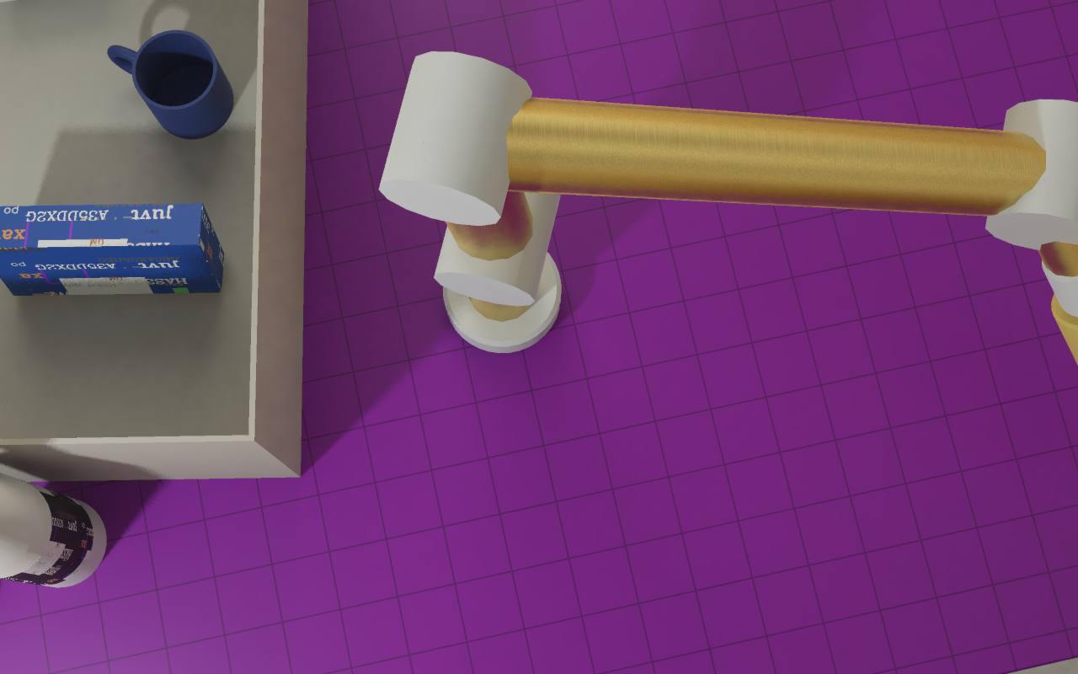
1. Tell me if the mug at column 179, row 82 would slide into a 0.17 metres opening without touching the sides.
Yes.
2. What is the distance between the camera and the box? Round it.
Looks like 1.3 metres.
